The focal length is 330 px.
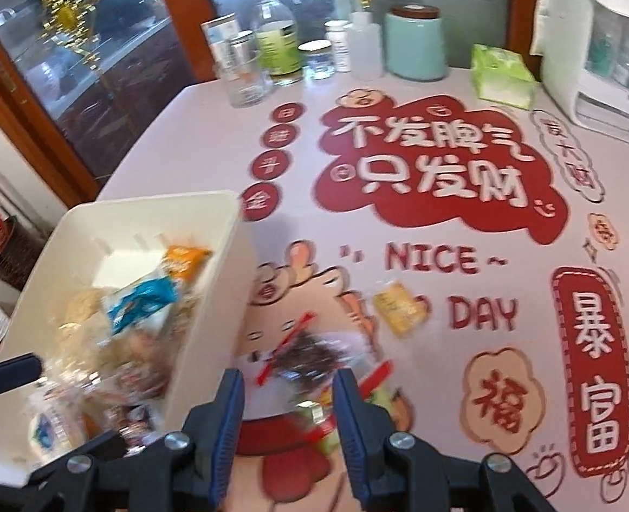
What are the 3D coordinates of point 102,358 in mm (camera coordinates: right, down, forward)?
(-184, 86, 234)

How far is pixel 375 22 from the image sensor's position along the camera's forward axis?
0.46m

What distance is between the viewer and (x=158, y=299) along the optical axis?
0.913 ft

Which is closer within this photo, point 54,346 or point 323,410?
point 323,410

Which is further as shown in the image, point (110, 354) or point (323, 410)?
point (110, 354)

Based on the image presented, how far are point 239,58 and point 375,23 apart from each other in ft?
0.82

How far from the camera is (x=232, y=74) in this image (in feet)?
1.62

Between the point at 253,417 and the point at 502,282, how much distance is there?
252 mm

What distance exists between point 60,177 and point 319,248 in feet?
3.67

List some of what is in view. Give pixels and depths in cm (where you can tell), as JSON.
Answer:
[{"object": "teal canister", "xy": [414, 46], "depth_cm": 45.4}, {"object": "glass", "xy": [243, 81]}, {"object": "white bin", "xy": [227, 266], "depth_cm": 23.9}, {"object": "white appliance", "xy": [611, 65]}, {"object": "green tissue pack", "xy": [500, 73], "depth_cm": 41.0}, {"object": "small yellow packet", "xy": [400, 309], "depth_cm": 25.8}]

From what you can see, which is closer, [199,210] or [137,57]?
[199,210]

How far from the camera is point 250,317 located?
293mm

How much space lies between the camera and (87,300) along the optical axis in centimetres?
29.4

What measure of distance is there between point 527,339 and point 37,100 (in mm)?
1279

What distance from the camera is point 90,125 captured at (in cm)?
97.3

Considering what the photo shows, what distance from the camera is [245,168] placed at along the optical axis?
0.42 meters

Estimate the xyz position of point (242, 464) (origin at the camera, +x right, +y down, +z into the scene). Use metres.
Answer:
(-0.054, 0.161, 0.217)

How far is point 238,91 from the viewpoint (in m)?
0.51
